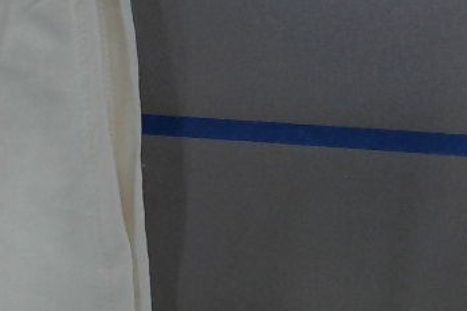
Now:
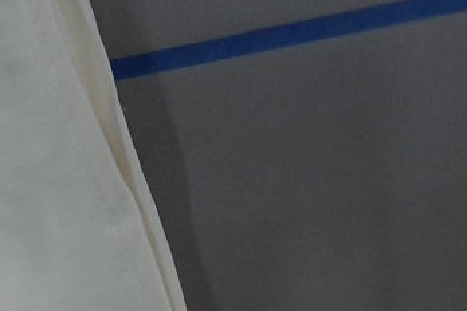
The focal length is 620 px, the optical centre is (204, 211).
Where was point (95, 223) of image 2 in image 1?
[89, 261]
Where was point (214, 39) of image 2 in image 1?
[242, 121]
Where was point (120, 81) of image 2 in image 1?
[146, 135]
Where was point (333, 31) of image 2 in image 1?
[353, 143]
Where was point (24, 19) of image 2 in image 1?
[73, 57]
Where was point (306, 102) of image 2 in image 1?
[312, 201]
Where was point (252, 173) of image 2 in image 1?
[246, 253]
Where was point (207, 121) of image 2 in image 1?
[216, 194]
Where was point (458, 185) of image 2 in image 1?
out of view
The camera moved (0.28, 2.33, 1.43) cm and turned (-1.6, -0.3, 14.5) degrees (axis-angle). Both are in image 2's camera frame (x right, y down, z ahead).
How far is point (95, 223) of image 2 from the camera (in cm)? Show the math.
Match in image 1: (89, 261)
Lens distortion: small
Without the rotation = (89, 261) rotated by (1.6, 0.3, -14.5) degrees = (107, 270)
Shift in y = 270 − 223 = 47 px
Pixels from centre = 270 − 211 = 59 px
Depth = (focal length × move down − pixels from centre × move ahead) ÷ shift = (620 × 2.33 − 59 × 1.43) ÷ 47 = (1444.6 − 84.37) ÷ 47 = 1360.23 ÷ 47 = 28.9 cm
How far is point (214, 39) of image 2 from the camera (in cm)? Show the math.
Match in image 1: (242, 121)
Lens distortion: small
Without the rotation = (242, 121) rotated by (1.6, 0.3, -14.5) degrees = (219, 96)
Shift in y = 96 − 39 = 57 px
Pixels from centre = 96 − 211 = -115 px
Depth = (focal length × move down − pixels from centre × move ahead) ÷ shift = (620 × 2.33 − (-115) × 1.43) ÷ 57 = (1444.6 − (-164.45)) ÷ 57 = 1609.05 ÷ 57 = 28.2 cm
